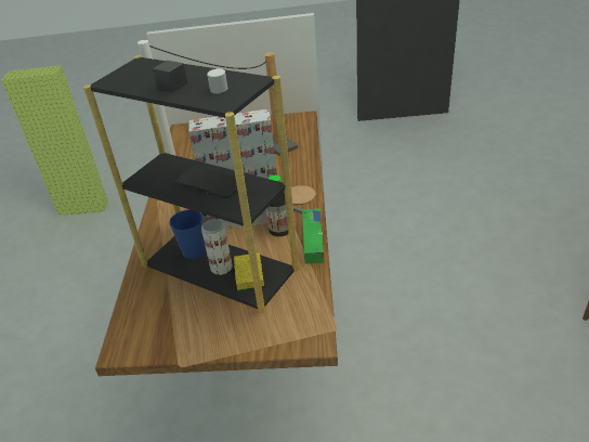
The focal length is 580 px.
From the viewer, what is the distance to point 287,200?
4.130ft

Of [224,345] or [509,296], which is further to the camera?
[509,296]

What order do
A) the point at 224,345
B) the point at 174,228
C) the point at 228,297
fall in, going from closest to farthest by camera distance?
the point at 224,345 < the point at 228,297 < the point at 174,228

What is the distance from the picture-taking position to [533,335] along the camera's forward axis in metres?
2.253

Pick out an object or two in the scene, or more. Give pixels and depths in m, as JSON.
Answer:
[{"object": "coaster", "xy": [302, 194], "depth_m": 1.628}, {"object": "box", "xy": [312, 236], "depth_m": 1.427}, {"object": "cup", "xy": [190, 236], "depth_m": 1.384}, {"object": "block", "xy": [170, 76], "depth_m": 1.070}]

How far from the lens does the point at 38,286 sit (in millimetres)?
2694

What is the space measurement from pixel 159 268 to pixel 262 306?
12.19 inches

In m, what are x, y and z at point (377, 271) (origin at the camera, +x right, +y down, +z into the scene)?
(0.364, 0.224, 2.600)

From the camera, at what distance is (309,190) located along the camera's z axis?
1.642m

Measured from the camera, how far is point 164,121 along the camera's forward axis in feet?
5.170

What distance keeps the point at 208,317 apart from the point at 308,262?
27.8 cm

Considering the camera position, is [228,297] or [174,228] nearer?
[228,297]

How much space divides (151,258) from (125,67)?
0.477m

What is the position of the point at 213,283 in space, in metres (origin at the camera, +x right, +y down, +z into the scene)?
(-0.191, 0.147, 1.357)

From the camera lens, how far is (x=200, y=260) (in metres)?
1.427

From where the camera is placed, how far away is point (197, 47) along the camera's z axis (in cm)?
188.3

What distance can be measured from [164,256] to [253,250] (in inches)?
14.72

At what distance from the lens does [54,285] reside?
105.94 inches
